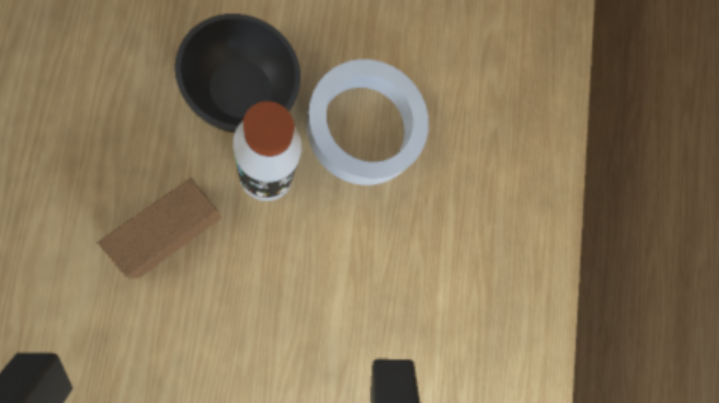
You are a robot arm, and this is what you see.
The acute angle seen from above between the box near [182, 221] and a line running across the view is 39°.
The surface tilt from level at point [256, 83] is 0°.
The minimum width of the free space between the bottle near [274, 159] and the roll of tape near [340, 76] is 2.3 centimetres.
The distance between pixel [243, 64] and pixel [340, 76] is 8.4 centimetres.
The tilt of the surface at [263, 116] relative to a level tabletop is 0°.
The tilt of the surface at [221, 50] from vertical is 45°.
